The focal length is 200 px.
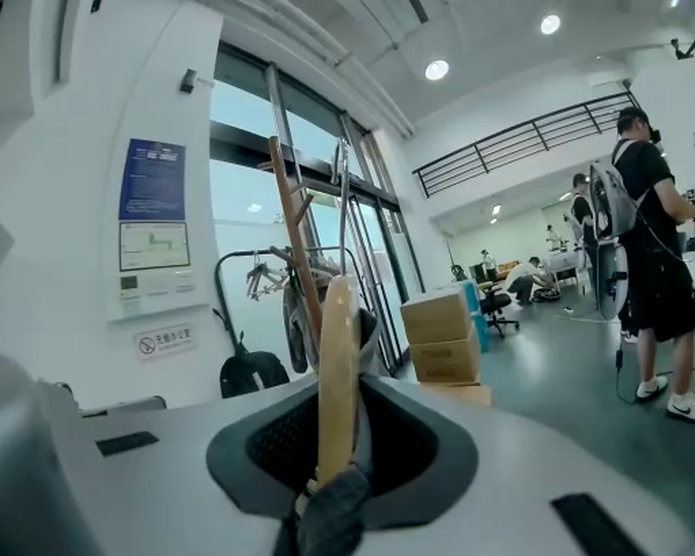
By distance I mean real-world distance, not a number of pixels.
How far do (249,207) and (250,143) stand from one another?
576 mm

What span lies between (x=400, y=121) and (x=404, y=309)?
16.024 ft

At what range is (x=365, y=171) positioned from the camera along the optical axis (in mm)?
3285

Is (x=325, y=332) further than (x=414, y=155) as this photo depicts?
No

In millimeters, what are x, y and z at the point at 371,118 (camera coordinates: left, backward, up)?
(-514, -3676, 3362)

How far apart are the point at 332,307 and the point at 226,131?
6.312 ft

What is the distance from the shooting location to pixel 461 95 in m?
3.485

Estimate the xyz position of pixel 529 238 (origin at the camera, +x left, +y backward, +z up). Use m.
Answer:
(-4.374, -3.935, 0.924)

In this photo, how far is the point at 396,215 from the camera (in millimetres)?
3864

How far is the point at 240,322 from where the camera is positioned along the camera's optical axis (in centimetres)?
114.0

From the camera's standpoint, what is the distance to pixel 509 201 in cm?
399.4

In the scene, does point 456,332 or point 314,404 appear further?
point 456,332

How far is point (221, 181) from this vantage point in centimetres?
134.3

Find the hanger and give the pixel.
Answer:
(336, 329)

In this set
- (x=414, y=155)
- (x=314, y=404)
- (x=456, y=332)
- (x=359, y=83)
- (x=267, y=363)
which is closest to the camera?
(x=314, y=404)

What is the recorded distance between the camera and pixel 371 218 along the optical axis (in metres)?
2.979

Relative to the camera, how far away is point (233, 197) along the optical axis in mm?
1405

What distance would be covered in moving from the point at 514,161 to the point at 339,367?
5470 mm
